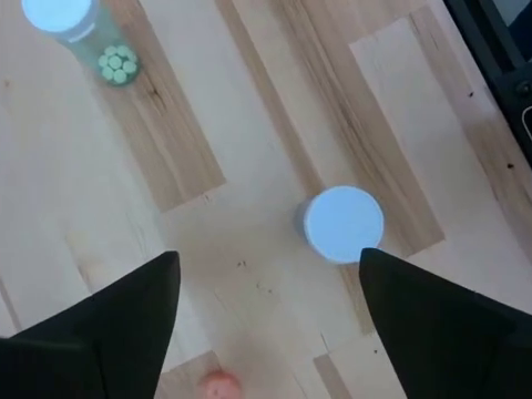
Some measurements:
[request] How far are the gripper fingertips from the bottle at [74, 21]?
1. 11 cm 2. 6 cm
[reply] 1
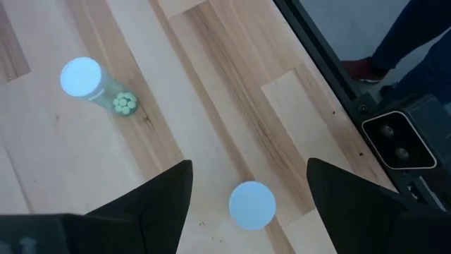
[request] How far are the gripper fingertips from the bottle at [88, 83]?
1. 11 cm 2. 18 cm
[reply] 1
